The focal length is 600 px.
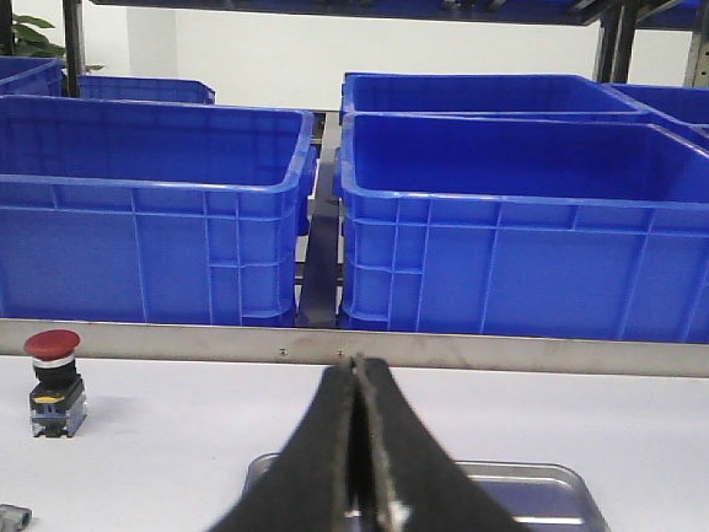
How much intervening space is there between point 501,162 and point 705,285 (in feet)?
1.06

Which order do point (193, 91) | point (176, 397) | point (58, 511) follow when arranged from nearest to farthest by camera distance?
point (58, 511), point (176, 397), point (193, 91)

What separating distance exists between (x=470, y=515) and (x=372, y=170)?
0.78m

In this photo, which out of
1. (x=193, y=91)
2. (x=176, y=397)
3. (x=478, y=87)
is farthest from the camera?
(x=193, y=91)

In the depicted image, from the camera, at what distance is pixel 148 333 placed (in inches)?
23.18

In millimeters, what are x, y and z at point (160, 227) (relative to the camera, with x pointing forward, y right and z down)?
(549, -177, -35)

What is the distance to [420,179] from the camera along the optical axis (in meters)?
0.84

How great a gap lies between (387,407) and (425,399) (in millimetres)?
466

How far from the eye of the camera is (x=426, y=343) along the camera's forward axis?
1.941 ft

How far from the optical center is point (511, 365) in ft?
1.97

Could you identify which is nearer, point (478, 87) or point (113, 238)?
point (113, 238)

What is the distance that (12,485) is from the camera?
418 millimetres

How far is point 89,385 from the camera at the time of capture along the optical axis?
54.5 cm

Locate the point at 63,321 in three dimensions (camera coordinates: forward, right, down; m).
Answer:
(0.590, -0.283, 0.053)

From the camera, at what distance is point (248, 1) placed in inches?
85.34

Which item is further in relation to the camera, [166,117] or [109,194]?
[166,117]

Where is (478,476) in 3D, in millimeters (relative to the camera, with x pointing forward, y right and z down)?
(443, 89, 150)

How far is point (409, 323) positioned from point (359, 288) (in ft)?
0.20

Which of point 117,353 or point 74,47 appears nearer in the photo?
point 117,353

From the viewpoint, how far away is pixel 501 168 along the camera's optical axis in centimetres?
83.1

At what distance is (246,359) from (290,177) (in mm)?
184

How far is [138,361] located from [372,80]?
0.69 metres

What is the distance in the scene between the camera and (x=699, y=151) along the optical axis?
2.286 feet
